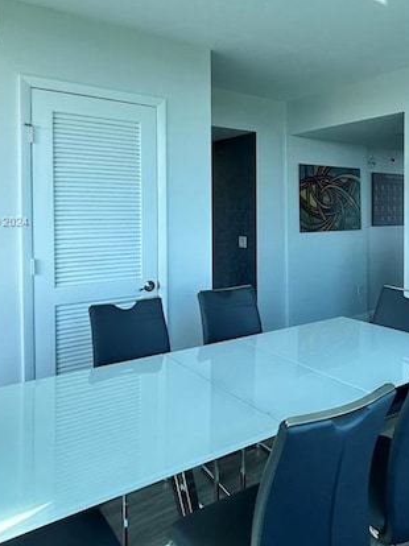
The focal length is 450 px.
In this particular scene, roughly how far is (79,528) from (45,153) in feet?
6.85

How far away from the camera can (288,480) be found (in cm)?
109

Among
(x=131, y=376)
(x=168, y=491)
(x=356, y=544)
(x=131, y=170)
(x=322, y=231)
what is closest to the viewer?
(x=356, y=544)

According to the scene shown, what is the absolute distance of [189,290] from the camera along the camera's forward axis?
355cm

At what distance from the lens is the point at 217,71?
392 centimetres

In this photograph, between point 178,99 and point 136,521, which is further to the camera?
point 178,99

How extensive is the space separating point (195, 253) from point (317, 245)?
2.21m

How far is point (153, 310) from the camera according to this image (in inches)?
107

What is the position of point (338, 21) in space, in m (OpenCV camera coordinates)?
(0.87, -1.65, 2.68)

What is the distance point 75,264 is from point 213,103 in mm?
2389

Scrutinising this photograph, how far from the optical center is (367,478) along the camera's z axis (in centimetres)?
124

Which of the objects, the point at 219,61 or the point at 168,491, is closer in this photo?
the point at 168,491

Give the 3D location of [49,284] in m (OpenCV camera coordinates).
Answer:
(-0.92, 0.04, 3.02)

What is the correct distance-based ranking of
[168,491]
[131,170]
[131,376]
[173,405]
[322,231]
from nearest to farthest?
[173,405], [131,376], [168,491], [131,170], [322,231]

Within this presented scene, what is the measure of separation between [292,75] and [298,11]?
1403mm

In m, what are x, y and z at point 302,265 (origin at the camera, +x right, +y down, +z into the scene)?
(1.17, -0.11, 5.16)

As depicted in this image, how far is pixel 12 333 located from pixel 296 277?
3.09 m

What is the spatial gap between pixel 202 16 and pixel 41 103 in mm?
1134

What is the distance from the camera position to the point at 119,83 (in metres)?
3.07

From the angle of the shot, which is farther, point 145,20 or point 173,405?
point 145,20

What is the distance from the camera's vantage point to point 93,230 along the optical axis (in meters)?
3.12

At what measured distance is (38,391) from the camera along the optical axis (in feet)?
6.55

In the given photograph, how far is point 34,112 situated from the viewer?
9.35ft
